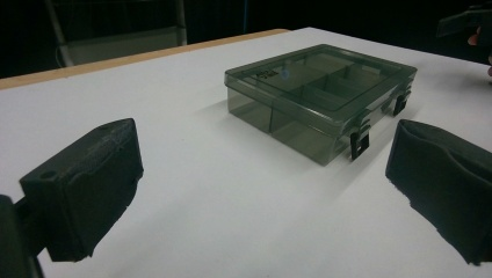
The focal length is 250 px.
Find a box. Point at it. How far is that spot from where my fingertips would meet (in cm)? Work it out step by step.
Where the fingertips would meet: at (268, 153), depth ≈ 11.2 cm
Box: at (315, 94), depth ≈ 24.3 cm
Ahead = object depth - fingertip depth = 24.3 - 11.2 = 13.1 cm
Right of the fingertips ≈ 5.7 cm
Down from the fingertips ≈ -4.9 cm
Straight-line distance = √(ahead² + right² + down²) = √(13.1² + 5.7² + (-4.9)²) = 15.1 cm
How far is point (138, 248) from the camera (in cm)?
14.3
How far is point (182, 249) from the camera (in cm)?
14.4
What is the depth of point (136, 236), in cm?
15.0
